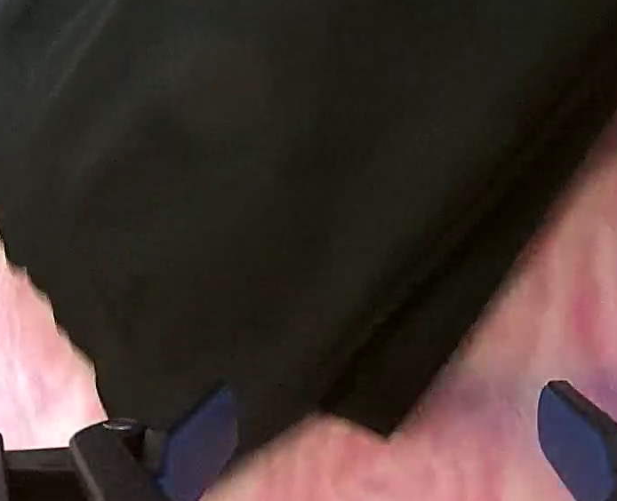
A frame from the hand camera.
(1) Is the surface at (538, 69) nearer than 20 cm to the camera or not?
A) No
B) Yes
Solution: B)
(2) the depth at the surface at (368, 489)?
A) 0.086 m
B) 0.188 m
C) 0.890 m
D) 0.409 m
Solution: B)
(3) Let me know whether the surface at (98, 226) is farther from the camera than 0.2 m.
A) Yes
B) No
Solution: A)
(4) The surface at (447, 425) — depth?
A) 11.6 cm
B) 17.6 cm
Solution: B)
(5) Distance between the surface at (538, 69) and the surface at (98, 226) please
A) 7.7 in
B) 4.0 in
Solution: A)
